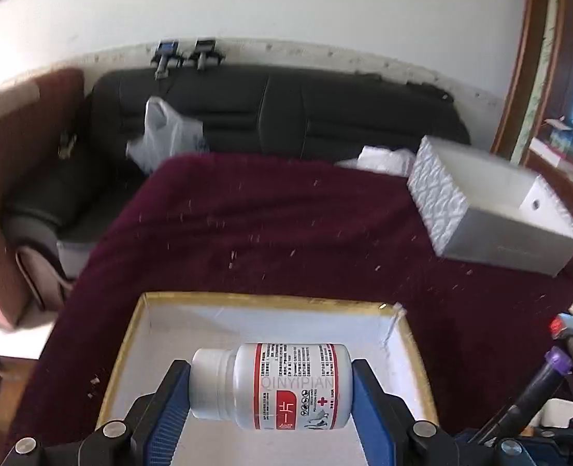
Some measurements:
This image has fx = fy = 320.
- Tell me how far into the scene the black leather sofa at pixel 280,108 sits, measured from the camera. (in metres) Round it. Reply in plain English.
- From the viewpoint of this photo, the black leather sofa at pixel 280,108 is 1.26 m away.
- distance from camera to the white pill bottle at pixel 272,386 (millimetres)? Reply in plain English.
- In this image, the depth of the white pill bottle at pixel 272,386 is roughly 95 mm.
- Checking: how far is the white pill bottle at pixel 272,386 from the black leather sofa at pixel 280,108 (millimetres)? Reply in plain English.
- The Euclidean distance from the white pill bottle at pixel 272,386 to the black leather sofa at pixel 280,108 measures 1303 mm.
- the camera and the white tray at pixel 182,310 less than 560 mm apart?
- yes
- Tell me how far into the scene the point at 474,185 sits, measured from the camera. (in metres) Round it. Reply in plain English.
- The camera sees the point at 474,185 at a depth of 0.50 m.
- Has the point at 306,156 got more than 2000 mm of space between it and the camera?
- no
